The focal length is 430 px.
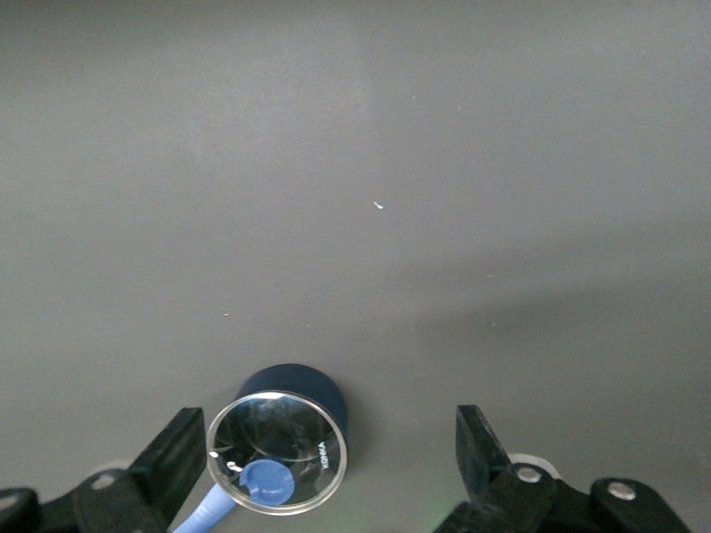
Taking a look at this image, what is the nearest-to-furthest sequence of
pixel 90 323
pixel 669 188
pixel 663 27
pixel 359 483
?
pixel 663 27, pixel 669 188, pixel 90 323, pixel 359 483

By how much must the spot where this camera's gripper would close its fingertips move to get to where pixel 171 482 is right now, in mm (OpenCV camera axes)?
(-45, 0, -39)

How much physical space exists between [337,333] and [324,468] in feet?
0.541

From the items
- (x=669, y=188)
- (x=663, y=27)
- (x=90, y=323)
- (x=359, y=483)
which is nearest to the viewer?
(x=663, y=27)

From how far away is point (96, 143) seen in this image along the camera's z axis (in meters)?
0.522

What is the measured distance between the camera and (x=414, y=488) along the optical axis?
620 mm

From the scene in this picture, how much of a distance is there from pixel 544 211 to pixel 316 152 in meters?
0.284

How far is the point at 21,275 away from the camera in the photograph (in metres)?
0.567

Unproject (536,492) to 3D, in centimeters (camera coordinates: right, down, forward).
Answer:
(4.1, 5.2, 9.9)

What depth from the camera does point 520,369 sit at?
569 millimetres

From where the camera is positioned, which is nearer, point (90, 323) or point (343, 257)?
point (343, 257)

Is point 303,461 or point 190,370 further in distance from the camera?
point 190,370

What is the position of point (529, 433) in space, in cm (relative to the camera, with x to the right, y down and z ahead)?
(23.5, 22.4, 59.1)

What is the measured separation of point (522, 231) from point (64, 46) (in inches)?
22.98

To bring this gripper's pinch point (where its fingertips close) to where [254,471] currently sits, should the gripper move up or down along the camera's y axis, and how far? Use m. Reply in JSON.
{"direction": "down", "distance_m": 0.158}

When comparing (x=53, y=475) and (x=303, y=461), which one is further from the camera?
(x=53, y=475)

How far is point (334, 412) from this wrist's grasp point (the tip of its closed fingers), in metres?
0.388

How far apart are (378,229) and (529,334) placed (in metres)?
0.240

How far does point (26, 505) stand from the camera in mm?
97

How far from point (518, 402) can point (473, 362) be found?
0.086m

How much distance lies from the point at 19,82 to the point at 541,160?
0.626 m

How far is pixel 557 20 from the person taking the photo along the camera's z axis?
0.468 m

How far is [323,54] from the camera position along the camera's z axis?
487mm

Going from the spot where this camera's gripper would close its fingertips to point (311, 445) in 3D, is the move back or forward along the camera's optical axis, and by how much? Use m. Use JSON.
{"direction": "forward", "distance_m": 0.358}

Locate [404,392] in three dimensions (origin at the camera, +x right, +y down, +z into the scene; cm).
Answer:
(6.2, 16.5, 58.5)

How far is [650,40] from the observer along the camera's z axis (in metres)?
0.468

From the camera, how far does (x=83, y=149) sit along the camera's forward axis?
1.720ft
